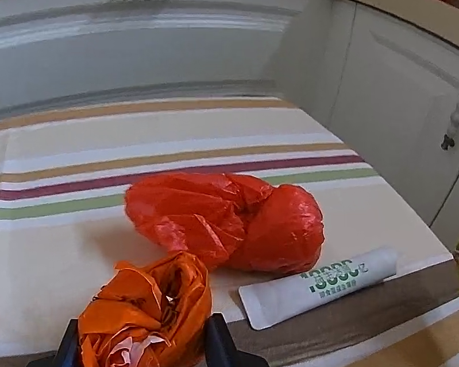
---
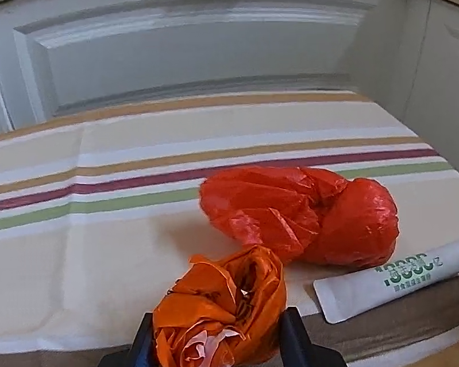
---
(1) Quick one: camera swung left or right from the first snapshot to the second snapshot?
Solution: left
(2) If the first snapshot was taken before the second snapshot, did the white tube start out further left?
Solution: yes
